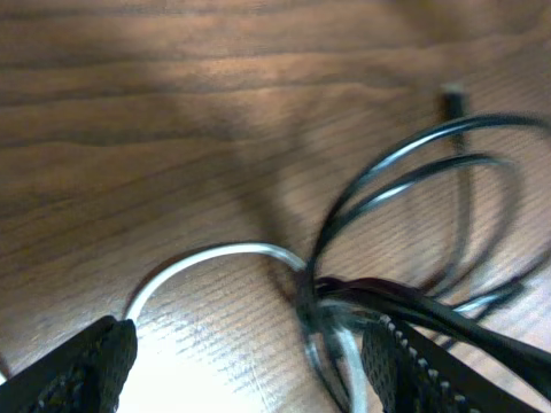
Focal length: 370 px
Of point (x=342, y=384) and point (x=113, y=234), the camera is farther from point (x=342, y=384).
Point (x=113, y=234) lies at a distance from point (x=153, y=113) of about 1.9 in.
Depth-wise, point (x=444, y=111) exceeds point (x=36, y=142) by 3.9 in.
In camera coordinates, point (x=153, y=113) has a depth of 5.4 in.
